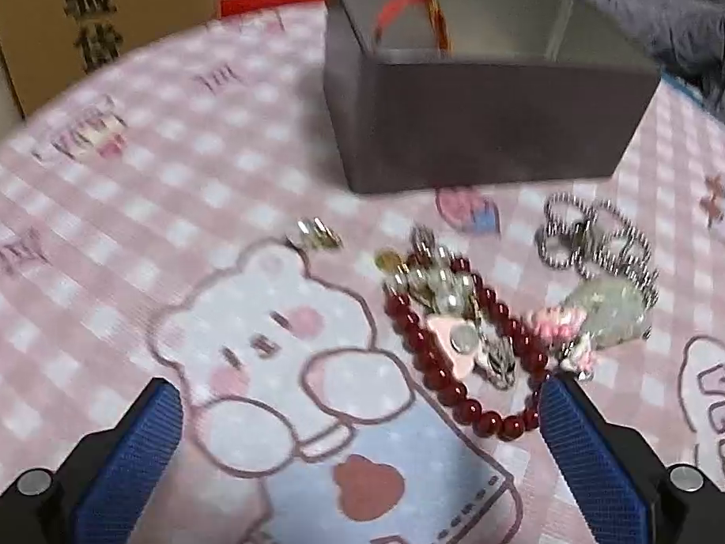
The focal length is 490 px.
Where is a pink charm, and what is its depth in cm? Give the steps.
Position in the image: (451, 332)
Edge pixels: (444, 315), (473, 367)
Apparent size = √((473 - 444)² + (367 - 315)²) = 60 px
Real size ≈ 2.1 cm
Distance = focal length · real size / apparent size = 490 · 2.1 / 60 = 17.1 cm
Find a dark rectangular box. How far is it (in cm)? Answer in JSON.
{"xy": [539, 89], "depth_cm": 17.7}
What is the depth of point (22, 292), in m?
0.159
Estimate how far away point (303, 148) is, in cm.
22.2
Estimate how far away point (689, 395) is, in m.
0.156
